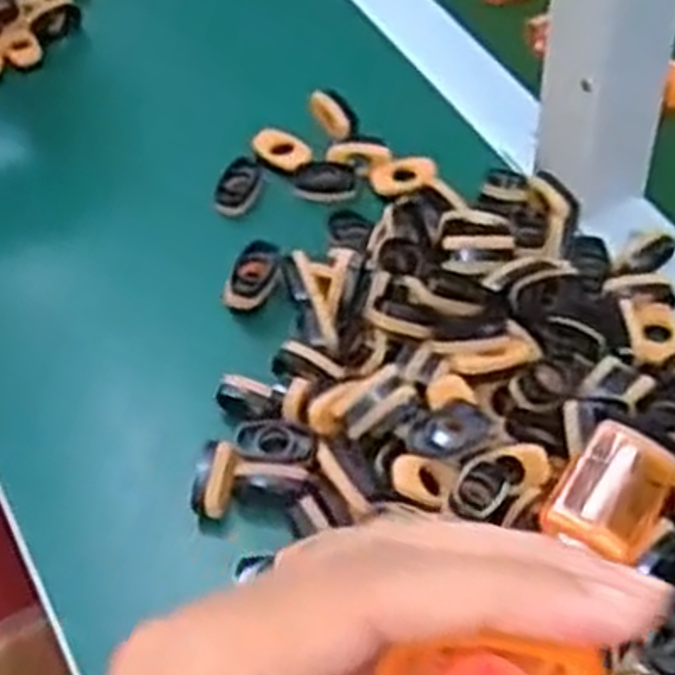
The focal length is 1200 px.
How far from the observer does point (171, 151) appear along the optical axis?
0.734 meters

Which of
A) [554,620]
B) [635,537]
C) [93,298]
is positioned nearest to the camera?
[554,620]

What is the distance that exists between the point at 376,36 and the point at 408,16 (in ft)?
0.097

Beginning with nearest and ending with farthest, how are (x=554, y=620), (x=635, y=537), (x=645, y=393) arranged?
(x=554, y=620)
(x=635, y=537)
(x=645, y=393)

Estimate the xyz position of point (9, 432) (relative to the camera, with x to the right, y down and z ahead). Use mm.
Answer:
(-196, 57, 715)

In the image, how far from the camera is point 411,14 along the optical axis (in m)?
0.713

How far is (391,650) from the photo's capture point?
0.193m

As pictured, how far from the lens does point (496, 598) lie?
190mm

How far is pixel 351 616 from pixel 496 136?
47.2 cm

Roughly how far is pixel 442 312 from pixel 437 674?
34.5 centimetres

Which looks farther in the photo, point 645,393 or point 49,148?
point 49,148

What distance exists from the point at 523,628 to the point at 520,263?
0.375 metres

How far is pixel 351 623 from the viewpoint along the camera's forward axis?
0.636ft

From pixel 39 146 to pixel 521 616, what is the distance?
1.940 feet

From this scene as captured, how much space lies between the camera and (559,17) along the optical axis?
52.4cm

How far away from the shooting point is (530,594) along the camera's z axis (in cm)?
19.0

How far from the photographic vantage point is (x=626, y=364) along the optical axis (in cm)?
52.6

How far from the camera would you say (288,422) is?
0.502m

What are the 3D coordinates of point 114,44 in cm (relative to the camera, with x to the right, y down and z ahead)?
(-14.0, -18.3, 74.7)

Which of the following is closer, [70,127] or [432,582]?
[432,582]

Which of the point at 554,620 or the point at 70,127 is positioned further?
the point at 70,127

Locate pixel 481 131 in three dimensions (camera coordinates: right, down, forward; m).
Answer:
(0.076, -0.109, 0.637)
